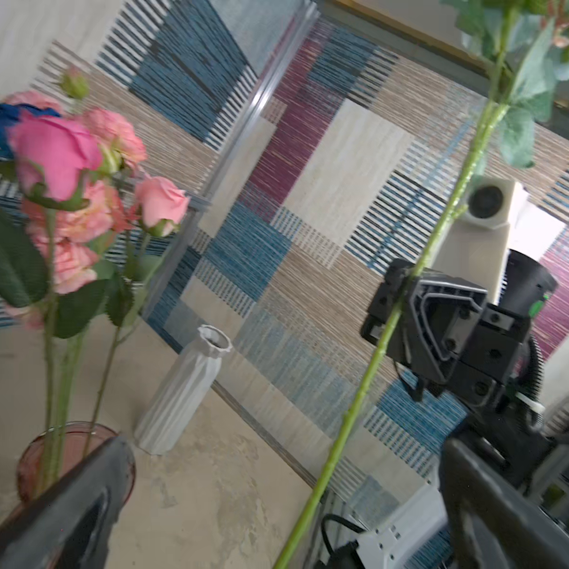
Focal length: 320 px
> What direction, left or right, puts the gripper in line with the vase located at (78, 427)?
left
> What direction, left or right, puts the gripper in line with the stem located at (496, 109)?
right
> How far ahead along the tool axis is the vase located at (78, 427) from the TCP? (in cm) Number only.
16.6
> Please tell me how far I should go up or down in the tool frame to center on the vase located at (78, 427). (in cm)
down 18.8
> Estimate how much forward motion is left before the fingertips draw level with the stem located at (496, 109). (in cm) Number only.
15.3
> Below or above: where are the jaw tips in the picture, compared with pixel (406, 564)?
above
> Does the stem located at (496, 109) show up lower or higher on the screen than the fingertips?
higher
